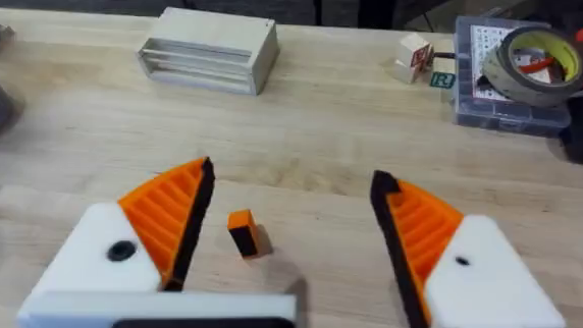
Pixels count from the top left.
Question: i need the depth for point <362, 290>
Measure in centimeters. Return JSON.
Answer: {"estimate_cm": 38.8}

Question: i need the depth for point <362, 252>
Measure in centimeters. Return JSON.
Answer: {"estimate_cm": 41.0}

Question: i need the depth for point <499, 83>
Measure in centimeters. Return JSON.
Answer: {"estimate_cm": 46.2}

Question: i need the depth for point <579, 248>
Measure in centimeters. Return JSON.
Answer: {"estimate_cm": 39.9}

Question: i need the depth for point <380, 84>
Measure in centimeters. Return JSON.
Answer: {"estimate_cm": 54.3}

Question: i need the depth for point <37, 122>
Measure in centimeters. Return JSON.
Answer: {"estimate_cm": 54.1}

